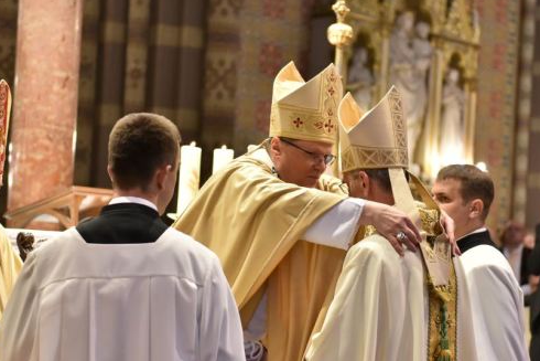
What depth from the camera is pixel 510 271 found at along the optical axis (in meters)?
4.33

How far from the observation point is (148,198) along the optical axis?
3102 millimetres

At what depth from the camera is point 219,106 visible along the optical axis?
11.5 meters

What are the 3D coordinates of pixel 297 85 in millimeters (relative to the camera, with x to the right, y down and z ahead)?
(96, -338, 4458)

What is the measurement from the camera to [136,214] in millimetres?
3070

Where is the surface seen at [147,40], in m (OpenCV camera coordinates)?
(-1.14, -1.30, 11.65)

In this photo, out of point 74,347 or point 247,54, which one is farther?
point 247,54

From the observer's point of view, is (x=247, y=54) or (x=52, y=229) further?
(x=247, y=54)

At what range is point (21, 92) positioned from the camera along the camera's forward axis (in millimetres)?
8597

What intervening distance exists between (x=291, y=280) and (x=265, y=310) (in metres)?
0.17

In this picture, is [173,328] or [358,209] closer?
[173,328]

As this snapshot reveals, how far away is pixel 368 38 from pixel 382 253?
8.71 m

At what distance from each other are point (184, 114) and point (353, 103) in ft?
23.7

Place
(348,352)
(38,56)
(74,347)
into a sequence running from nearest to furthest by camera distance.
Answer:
(74,347) < (348,352) < (38,56)

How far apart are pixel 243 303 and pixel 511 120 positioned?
36.5 feet

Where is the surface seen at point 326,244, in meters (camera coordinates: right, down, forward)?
(0.18, 0.20, 3.97)

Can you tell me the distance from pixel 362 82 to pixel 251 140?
1.28 meters

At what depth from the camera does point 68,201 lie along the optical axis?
774 cm

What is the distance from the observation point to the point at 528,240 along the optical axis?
41.7 feet

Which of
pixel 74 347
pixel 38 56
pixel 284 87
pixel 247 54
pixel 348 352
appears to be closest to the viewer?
pixel 74 347

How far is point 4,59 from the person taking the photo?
11.3m

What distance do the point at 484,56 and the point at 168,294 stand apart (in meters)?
11.7

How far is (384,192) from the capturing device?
4.01m
